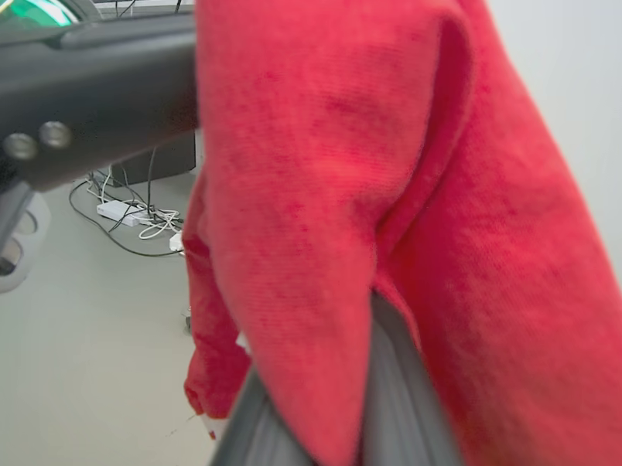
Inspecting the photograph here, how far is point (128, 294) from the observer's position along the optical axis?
109.2 cm

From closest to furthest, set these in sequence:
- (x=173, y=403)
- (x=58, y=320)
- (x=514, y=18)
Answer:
(x=514, y=18)
(x=173, y=403)
(x=58, y=320)

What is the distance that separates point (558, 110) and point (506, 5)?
17.5 cm

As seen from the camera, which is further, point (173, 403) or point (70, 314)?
point (70, 314)

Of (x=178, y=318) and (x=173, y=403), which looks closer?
(x=173, y=403)

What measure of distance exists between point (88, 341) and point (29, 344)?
0.409 feet

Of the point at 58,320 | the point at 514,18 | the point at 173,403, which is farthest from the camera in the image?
the point at 58,320

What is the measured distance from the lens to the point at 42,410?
729 millimetres

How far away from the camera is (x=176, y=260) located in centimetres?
128.0

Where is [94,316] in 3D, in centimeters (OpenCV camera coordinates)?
(-54.3, 21.0, 99.6)

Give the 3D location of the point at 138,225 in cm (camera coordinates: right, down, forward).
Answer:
(-66.4, -3.1, 151.8)

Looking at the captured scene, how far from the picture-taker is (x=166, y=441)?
2.240 feet

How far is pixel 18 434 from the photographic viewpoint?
2.233ft

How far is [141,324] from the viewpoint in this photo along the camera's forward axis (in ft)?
3.195

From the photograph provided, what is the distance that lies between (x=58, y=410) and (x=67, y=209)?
3.697 feet

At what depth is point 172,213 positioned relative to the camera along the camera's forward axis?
5.120ft

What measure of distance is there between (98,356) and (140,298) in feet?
0.748

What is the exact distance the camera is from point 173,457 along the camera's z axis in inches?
25.74

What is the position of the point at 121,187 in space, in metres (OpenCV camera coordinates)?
(-0.898, -0.217, 1.858)

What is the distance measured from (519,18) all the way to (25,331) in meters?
1.192

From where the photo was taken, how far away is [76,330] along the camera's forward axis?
944mm

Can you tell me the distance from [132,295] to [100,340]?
0.191m

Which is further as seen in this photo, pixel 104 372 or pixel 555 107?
pixel 104 372
